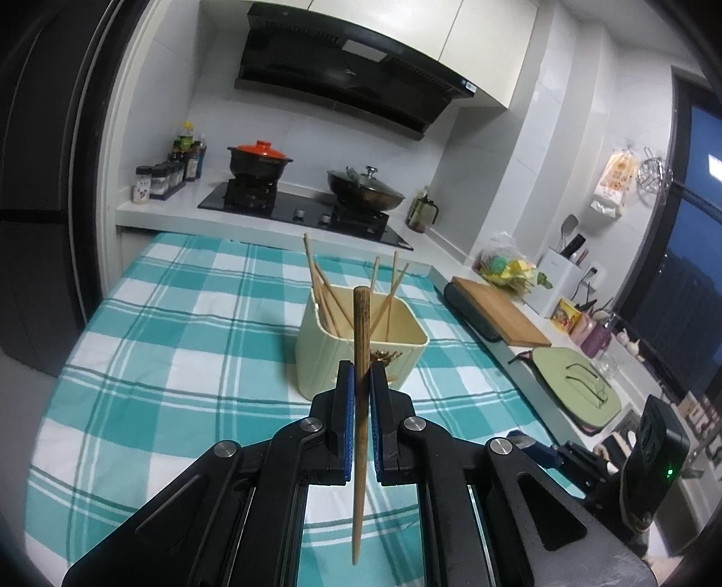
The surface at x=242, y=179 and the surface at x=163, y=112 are 0.42 metres apart.
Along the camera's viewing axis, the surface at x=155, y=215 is 0.59 metres out.
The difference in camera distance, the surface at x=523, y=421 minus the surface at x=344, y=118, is -0.62 metres.
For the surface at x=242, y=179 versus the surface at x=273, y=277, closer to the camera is the surface at x=273, y=277.
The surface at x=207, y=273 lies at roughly 0.55 metres from the camera.
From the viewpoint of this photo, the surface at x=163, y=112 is 0.61 metres away.
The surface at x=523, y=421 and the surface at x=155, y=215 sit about 1.02 metres from each other.
